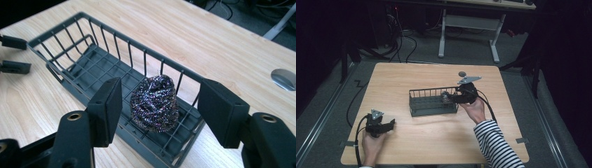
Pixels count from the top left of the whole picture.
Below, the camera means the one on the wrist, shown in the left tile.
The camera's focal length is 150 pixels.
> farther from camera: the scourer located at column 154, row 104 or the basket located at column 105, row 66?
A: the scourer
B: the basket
B: the basket
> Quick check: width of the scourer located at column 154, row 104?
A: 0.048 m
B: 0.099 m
A: 0.048 m
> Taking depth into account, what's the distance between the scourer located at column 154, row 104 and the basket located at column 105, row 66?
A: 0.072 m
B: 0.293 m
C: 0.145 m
C: 0.145 m
